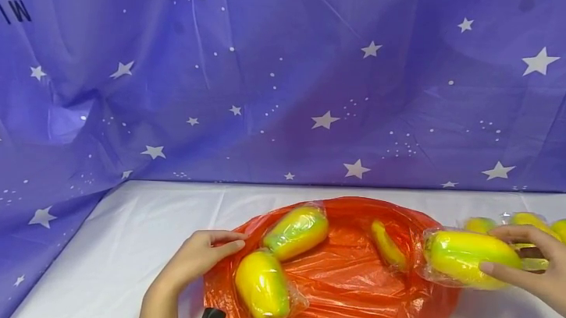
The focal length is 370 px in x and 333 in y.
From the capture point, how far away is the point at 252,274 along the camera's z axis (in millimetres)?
492

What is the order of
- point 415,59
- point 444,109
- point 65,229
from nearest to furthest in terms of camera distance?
1. point 415,59
2. point 444,109
3. point 65,229

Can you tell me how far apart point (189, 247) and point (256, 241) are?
10.9 centimetres

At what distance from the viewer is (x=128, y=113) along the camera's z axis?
2.082 feet

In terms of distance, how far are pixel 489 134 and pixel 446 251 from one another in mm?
279

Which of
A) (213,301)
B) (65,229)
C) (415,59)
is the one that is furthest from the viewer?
(65,229)

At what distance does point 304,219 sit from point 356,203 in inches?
3.55

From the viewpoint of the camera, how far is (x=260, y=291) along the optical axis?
0.474 metres

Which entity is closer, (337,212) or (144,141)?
(337,212)

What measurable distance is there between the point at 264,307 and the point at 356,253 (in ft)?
0.606

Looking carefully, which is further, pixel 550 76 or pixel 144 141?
pixel 144 141

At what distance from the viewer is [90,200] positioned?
0.724 meters

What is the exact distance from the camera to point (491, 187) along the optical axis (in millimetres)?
650

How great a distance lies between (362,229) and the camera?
1.966 ft

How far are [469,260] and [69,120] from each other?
55.9cm

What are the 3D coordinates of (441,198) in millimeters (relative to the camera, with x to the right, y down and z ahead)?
(298, 84, 672)

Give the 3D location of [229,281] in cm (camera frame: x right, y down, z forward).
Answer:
(-7.1, 18.3, 49.3)

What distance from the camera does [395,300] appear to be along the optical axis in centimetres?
49.4

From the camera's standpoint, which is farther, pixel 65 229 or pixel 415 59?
pixel 65 229

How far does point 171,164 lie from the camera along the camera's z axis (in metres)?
0.726

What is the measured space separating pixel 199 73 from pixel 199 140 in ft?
0.504

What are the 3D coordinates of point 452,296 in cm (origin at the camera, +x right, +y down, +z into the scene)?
(21.4, 19.3, 44.8)

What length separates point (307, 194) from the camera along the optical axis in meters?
0.714
